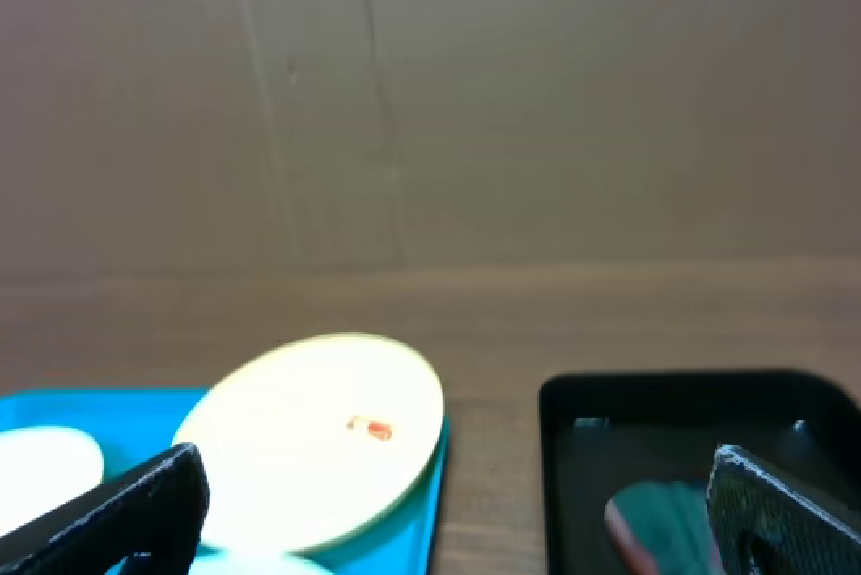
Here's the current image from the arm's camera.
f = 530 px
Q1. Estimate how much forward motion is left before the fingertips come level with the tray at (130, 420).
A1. 27 centimeters

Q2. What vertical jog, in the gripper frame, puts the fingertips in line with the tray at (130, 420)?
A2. Down by 21 centimeters

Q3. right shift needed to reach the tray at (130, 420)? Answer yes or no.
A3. No

